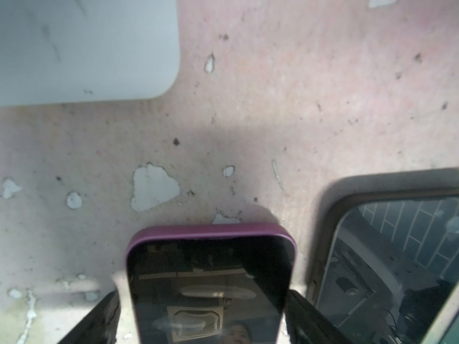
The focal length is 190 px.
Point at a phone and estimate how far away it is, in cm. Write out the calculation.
Location: (209, 276)
Endpoints: (129, 283), (289, 283)
Span in the image = 289 - 129 = 160 px
Actual span ≈ 7.0 cm
Depth = focal length × actual span / span in the image = 190 × 7.0 / 160 = 8.3 cm
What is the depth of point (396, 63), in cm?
6.6
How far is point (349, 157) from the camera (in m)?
0.077
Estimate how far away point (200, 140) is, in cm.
7.1
